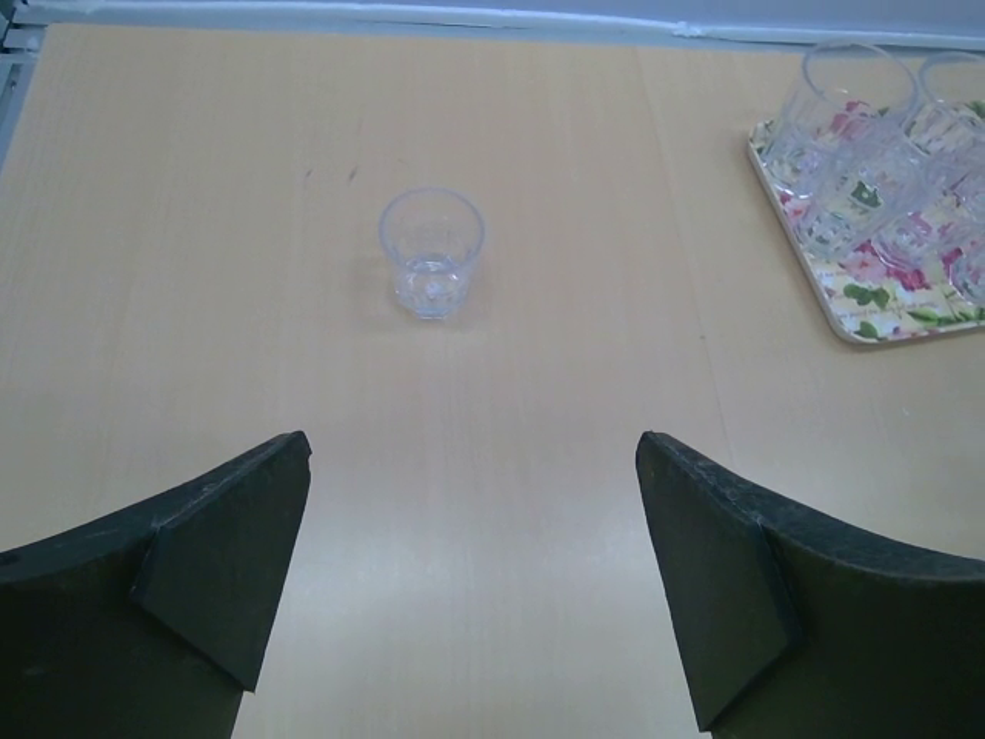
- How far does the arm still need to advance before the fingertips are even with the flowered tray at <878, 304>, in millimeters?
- Something like 249 millimeters.
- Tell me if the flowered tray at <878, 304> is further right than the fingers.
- Yes.
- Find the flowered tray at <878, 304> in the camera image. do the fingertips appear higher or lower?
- The fingertips are lower in the camera image.
